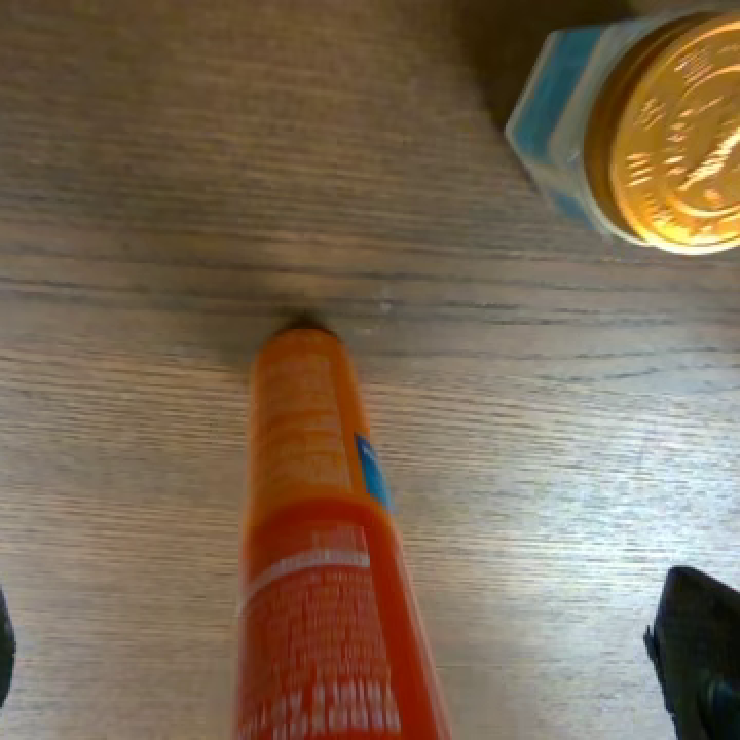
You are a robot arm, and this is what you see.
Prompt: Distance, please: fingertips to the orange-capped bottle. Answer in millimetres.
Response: 18 mm

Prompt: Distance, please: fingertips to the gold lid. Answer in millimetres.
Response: 99 mm

